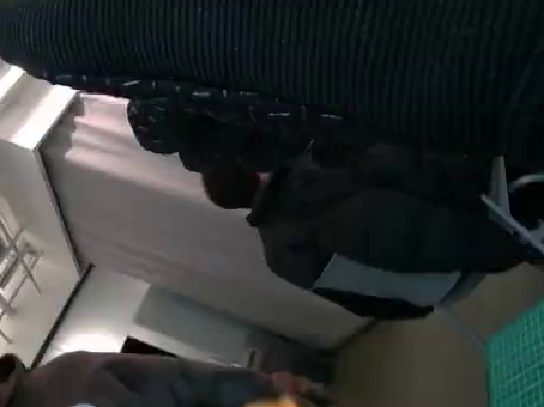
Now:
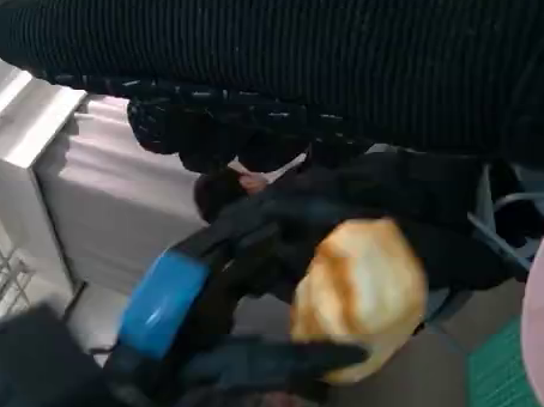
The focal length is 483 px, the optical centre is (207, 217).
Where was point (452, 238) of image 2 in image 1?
[466, 220]
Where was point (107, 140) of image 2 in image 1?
[113, 121]
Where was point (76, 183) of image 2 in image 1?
[82, 165]
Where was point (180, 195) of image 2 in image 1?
[184, 177]
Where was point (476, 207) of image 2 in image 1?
[490, 188]
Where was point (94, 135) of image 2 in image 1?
[100, 116]
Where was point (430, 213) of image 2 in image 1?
[444, 194]
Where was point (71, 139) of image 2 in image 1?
[77, 120]
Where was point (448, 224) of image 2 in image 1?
[462, 205]
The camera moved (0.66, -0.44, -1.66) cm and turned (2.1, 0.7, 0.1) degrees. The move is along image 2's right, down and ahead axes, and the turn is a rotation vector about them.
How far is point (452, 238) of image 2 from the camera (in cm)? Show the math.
In image 1: (466, 220)
Lens distortion: small
Corrected for the turn = (466, 220) rotated by (-2.1, -0.7, -0.1) degrees = (459, 237)
Disparity in x = 459 − 452 = 7 px, too small to triangulate
Depth ≈ 106.1 cm
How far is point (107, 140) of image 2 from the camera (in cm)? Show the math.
In image 1: (113, 121)
Lens distortion: small
Corrected for the turn = (113, 121) rotated by (-2.1, -0.7, -0.1) degrees = (107, 139)
Disparity in y = 139 − 140 = -1 px, too small to triangulate
Depth ≈ 320.6 cm
